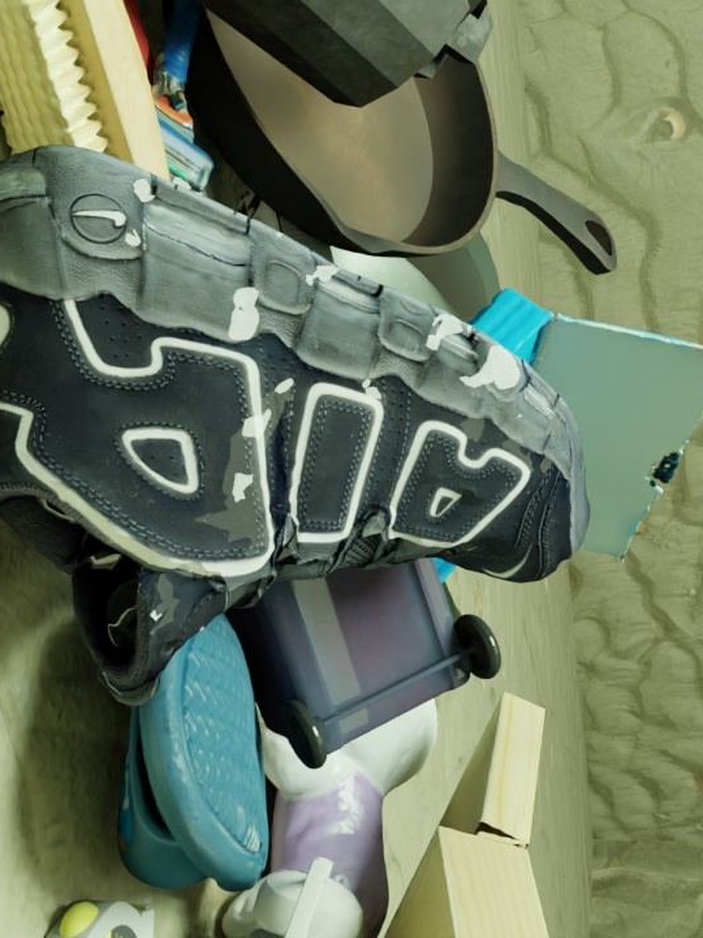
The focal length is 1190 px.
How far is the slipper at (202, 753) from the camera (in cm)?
48.3
